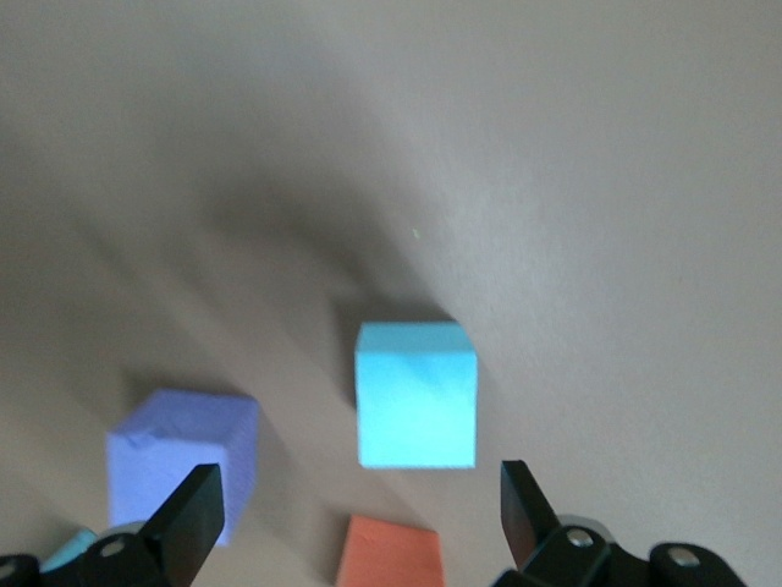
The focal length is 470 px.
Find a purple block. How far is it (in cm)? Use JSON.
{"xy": [180, 431], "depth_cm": 25.2}
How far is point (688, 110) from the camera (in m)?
0.260
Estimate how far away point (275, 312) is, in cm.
28.4
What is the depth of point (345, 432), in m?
0.299
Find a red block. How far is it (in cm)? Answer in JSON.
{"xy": [384, 555], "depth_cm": 28.2}
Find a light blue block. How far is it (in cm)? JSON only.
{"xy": [417, 367], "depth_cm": 22.8}
